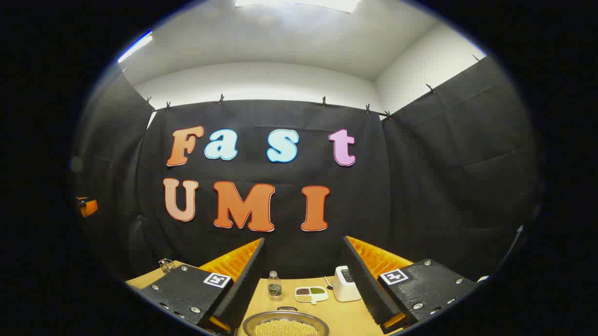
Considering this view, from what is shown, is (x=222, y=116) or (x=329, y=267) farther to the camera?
(x=222, y=116)

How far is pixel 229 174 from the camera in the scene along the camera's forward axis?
0.841 meters

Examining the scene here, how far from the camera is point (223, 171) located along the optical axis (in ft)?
2.761

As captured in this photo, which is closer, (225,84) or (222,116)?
(222,116)

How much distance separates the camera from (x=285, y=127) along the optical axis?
97.2 centimetres

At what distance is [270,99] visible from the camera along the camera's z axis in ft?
3.380

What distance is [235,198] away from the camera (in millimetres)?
810

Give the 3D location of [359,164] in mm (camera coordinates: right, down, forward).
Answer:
(407, -30, 1001)

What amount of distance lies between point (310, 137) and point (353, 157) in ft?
1.067

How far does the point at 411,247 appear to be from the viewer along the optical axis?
0.645m

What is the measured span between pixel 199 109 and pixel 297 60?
5.648 ft

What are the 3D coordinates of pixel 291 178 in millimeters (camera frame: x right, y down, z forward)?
(-45, 72, 893)

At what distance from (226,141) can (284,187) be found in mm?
487

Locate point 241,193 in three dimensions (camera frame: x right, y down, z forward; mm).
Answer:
(-321, 159, 824)

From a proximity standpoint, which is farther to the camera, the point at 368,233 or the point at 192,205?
the point at 368,233

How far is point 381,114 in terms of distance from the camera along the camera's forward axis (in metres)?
1.169

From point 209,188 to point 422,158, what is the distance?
1.344 metres

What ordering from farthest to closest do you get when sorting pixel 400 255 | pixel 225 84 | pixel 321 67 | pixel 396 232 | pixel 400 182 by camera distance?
pixel 321 67, pixel 225 84, pixel 400 182, pixel 396 232, pixel 400 255

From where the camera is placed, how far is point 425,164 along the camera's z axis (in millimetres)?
747

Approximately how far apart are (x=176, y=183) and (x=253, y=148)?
58.9 centimetres

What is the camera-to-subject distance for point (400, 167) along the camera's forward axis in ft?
3.135

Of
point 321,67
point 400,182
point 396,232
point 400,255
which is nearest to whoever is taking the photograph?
point 400,255

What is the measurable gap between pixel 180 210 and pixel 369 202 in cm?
124.0
